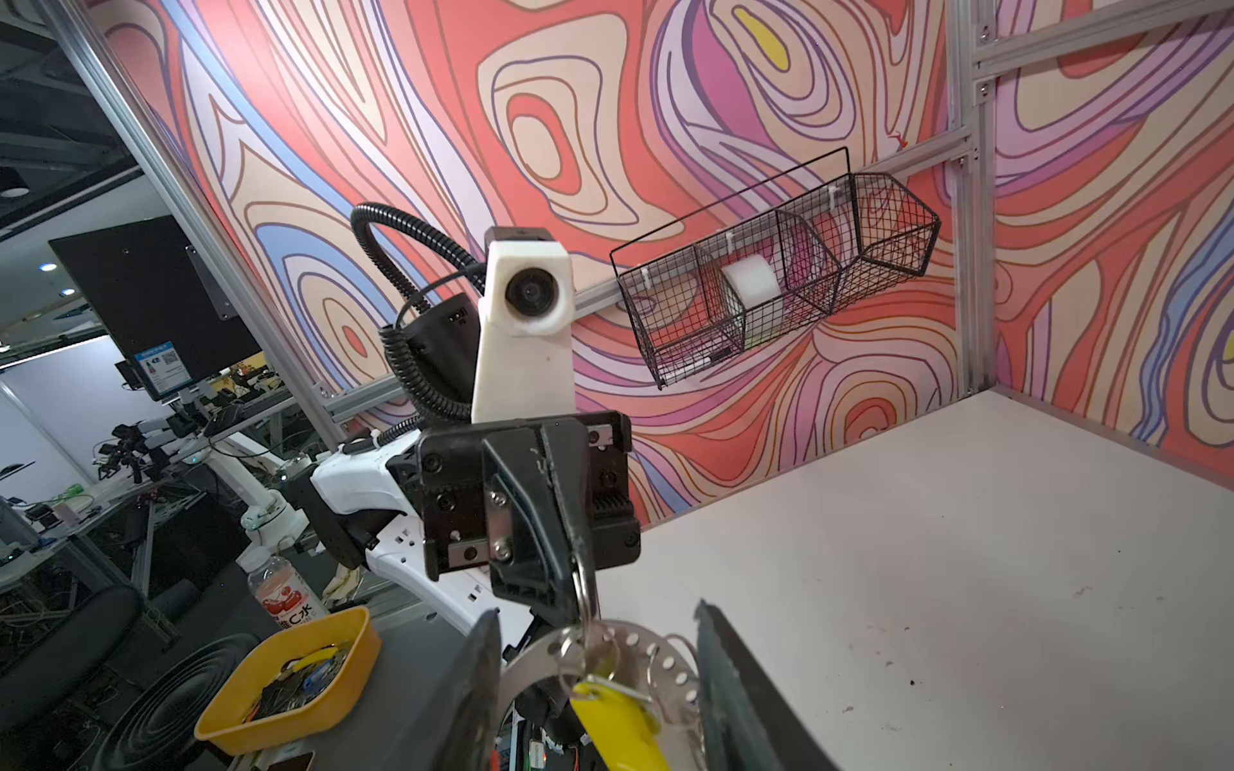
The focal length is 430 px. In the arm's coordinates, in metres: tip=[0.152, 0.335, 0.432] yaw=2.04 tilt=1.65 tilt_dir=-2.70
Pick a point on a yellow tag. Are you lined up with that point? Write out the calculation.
Yellow tag: pixel (623, 729)
Going straight down, the gripper lands at: (634, 741)
Gap right in the picture ≈ -0.003 m
Gap up in the picture ≈ 0.004 m
Picture right, in the arm's axes = (cos(yaw), sin(yaw)) = (cos(2.04), sin(2.04)) = (-0.452, 0.892)
Picture up, in the arm's axes = (-sin(yaw), cos(yaw)) = (-0.892, -0.452)
Move = gap right * picture right + gap up * picture up = -0.003 * (-0.452, 0.892) + 0.004 * (-0.892, -0.452) = (-0.002, -0.004) m
Goal = tip + move = (0.152, 0.335) + (-0.002, -0.004) = (0.150, 0.331) m
Distance to move = sqrt((-0.002)^2 + (-0.004)^2) = 0.004 m
Lined up (within 0.02 m)? 0.004 < 0.02, so yes
